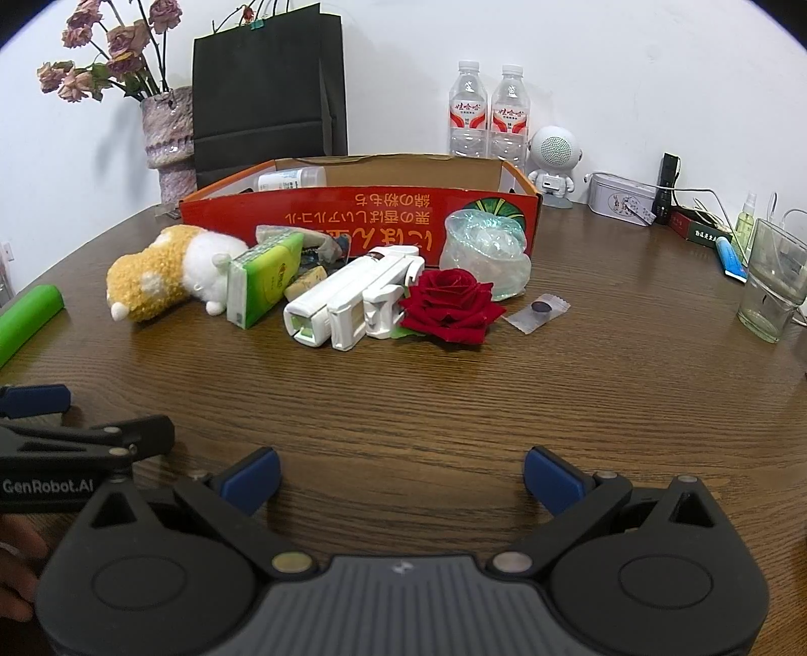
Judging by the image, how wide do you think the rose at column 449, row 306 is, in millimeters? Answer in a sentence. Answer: The span of the rose at column 449, row 306 from edge to edge is 53 millimeters.
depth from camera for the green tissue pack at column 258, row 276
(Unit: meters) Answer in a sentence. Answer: From the viewpoint of this photo, the green tissue pack at column 258, row 276 is 0.224 meters away.
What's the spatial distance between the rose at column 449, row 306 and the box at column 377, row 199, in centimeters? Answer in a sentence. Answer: Going straight from the rose at column 449, row 306 to the box at column 377, row 199 covers 12.7 centimeters.
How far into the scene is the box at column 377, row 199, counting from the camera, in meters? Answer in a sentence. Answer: In camera coordinates, the box at column 377, row 199 has a depth of 0.276 meters.
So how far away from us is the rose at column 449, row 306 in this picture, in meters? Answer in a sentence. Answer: The rose at column 449, row 306 appears at a camera distance of 0.209 meters.
